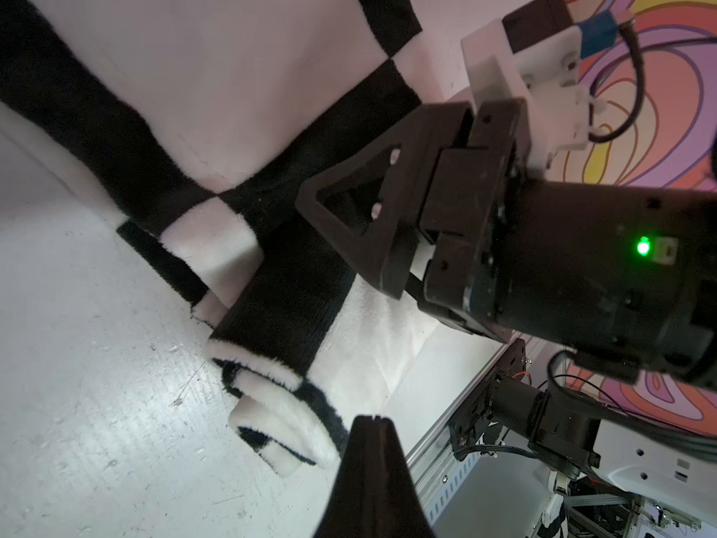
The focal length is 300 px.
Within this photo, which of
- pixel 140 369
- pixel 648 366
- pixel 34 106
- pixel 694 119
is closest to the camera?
pixel 648 366

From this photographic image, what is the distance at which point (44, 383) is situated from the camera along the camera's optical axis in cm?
14.7

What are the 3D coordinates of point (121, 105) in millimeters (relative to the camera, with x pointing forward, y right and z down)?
(141, -108, -70)

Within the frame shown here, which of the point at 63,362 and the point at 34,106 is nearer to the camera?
the point at 34,106

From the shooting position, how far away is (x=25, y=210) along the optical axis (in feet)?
0.44

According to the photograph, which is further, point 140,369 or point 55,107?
point 140,369

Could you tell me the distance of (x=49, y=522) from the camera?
15.7 centimetres

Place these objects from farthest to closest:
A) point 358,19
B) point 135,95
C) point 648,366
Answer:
point 358,19, point 135,95, point 648,366

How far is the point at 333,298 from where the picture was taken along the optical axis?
16.0 centimetres

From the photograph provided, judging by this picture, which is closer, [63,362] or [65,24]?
[65,24]

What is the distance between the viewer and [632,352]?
0.08m

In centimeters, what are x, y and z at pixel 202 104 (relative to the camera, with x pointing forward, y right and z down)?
(16.2, -8.3, -8.2)

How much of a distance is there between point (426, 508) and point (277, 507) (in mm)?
228

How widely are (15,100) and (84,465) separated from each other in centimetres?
16.1

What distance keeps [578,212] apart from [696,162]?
0.51 metres

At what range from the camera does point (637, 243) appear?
0.278ft

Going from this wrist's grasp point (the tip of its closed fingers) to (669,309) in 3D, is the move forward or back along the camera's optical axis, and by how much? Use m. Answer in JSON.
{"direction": "back", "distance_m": 0.018}

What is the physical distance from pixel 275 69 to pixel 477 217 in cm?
15.6

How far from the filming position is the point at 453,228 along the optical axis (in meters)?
0.09

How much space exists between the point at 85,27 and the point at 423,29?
0.23 meters

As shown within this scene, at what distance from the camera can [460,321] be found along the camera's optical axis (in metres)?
0.10

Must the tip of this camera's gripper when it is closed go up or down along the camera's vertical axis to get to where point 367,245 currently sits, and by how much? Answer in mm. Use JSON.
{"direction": "up", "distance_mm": 57}

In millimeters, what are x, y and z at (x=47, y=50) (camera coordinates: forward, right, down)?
(124, -124, -82)

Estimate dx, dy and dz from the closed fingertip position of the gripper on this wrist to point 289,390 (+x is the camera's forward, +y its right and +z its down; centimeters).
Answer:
(4.8, -3.6, 0.4)

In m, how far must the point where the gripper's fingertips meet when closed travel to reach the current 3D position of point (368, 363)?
0.07

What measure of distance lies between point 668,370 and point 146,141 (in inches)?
8.57

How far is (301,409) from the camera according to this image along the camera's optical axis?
0.478 feet
